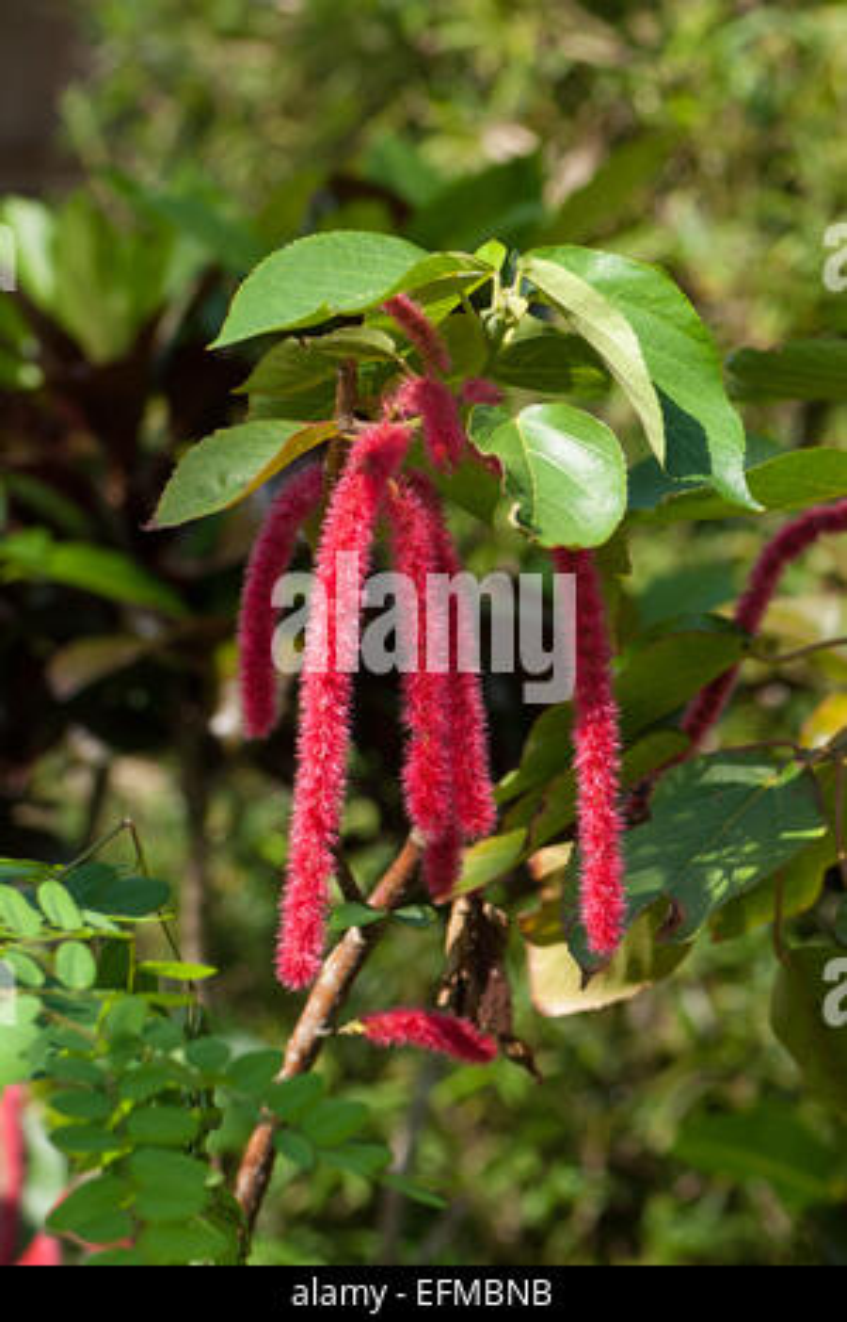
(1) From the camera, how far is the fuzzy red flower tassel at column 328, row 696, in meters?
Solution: Close to 1.134 m.
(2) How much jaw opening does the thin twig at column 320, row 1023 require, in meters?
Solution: Around 0.019 m across.
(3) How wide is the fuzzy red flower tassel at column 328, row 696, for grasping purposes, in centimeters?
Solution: Maybe 2.1 cm.
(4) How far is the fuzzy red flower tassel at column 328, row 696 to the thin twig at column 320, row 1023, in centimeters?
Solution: 28.9 cm
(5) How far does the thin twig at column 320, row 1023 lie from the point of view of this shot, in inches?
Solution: Approximately 53.3 in.
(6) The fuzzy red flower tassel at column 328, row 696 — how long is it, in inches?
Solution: Somewhere around 10.4 in.
